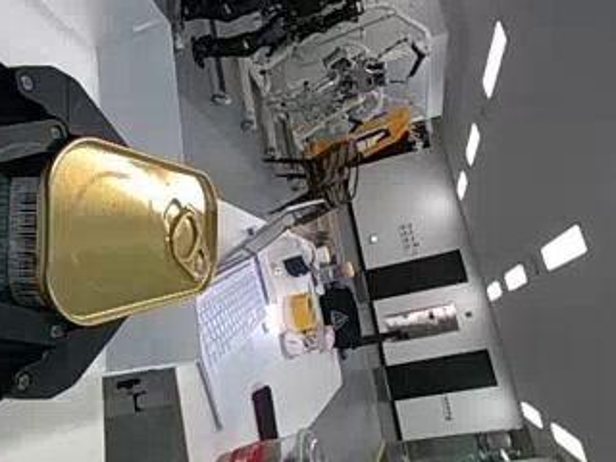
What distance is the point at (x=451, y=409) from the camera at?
715.8 cm from the camera.
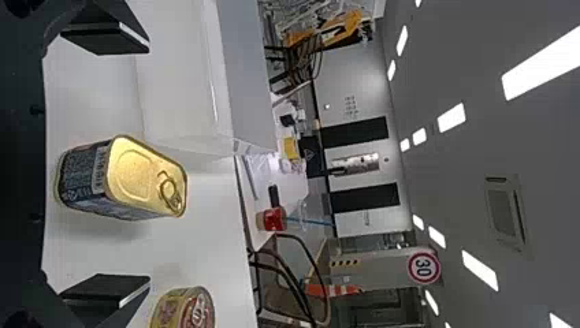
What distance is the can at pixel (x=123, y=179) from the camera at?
22.5 cm from the camera.
